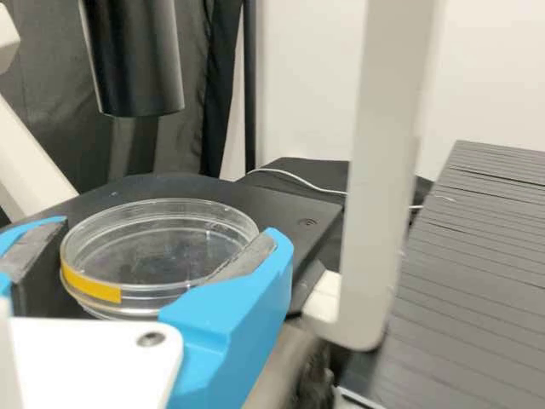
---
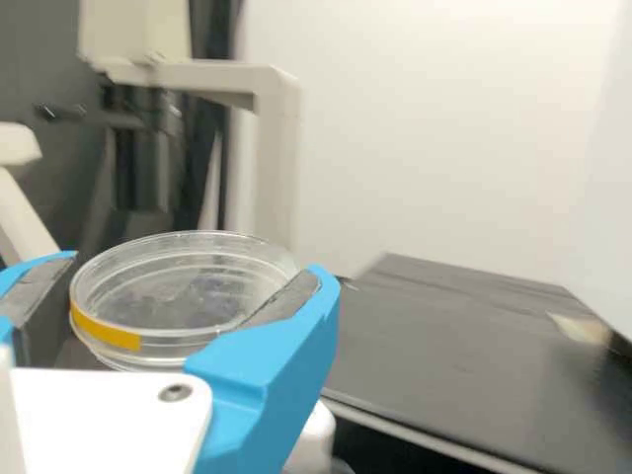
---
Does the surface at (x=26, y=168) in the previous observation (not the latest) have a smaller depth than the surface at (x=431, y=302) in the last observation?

Yes.

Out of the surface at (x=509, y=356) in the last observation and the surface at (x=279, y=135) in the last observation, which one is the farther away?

The surface at (x=509, y=356) in the last observation.

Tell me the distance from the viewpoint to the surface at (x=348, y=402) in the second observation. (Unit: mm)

Roughly 350 mm.

